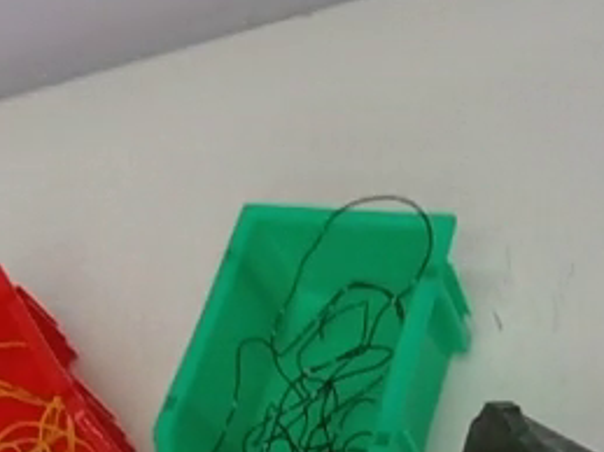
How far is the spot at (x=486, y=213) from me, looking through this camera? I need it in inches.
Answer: 23.9 in
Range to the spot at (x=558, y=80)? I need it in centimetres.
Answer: 64.8 cm
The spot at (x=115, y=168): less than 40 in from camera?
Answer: yes
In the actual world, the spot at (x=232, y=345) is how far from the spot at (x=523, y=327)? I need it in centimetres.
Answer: 15.6 cm
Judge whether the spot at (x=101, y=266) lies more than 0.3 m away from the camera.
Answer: yes
